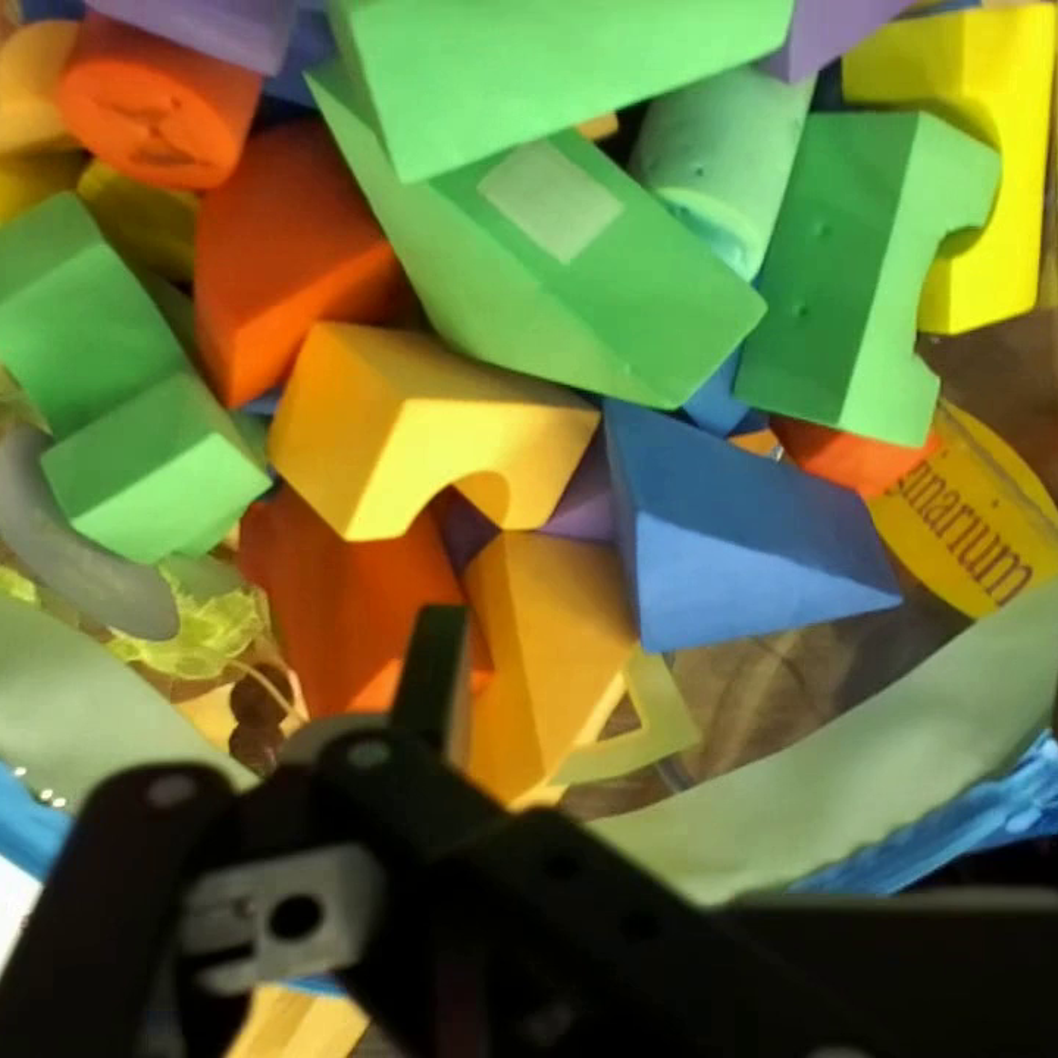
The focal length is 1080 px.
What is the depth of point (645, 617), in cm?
31.1
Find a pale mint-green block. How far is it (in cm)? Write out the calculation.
Pixel: (717, 149)
Opposite edges: (639, 135), (788, 182)
Apparent span = sqrt((788 - 639)^2 + (182 - 135)^2) = 156 px
True span ≈ 3.8 cm
Distance = focal length * true span / apparent span = 1080 * 3.8 / 156 = 26.3 cm
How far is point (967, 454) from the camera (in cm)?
34.0
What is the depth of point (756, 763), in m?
0.340
